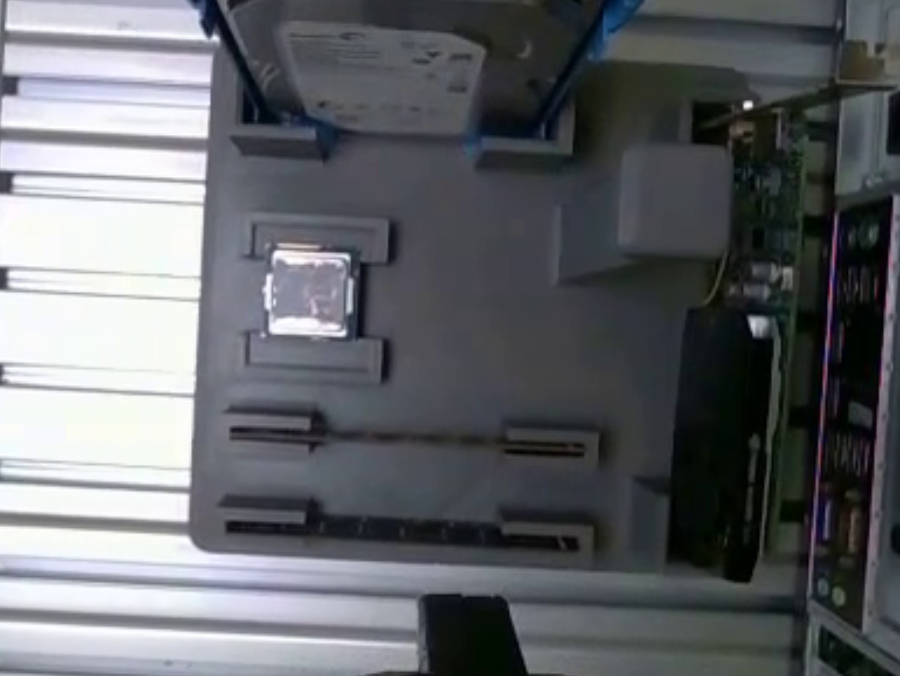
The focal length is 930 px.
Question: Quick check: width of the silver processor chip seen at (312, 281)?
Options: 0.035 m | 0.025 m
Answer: 0.035 m

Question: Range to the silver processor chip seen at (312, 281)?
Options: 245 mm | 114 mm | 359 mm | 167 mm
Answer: 359 mm

